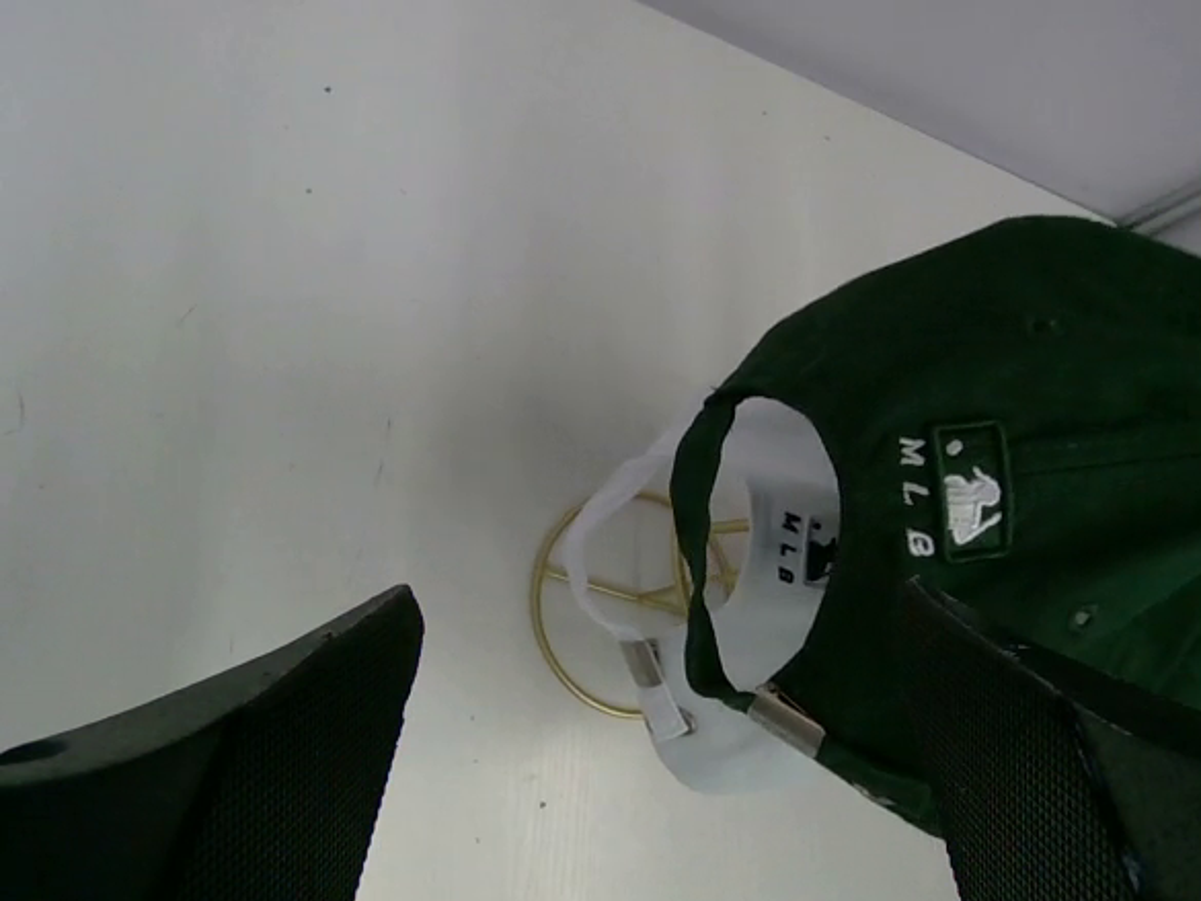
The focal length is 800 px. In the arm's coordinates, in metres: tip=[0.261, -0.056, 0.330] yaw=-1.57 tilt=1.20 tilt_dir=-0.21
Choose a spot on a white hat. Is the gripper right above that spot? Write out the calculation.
White hat: pixel (770, 596)
Spot straight below the gripper: (369, 667)
Offset right in the image ≈ 0.108 m
Offset up in the image ≈ 0.019 m
Image right, in the arm's axes = (cos(yaw), sin(yaw)) = (cos(-1.57), sin(-1.57)) = (0.001, -1.000)
Image up, in the arm's axes = (-sin(yaw), cos(yaw)) = (1.000, 0.001)
Move = offset right · image right + offset up · image up = 0.108 · (0.001, -1.000) + 0.019 · (1.000, 0.001) = (0.019, -0.108) m
Goal = tip + move = (0.261, -0.056) + (0.019, -0.108) = (0.280, -0.164) m
Distance to move = √(0.019² + (-0.108)²) = 0.110 m
Lined up (within 0.02 m)? 0.110 ≥ 0.02, so no
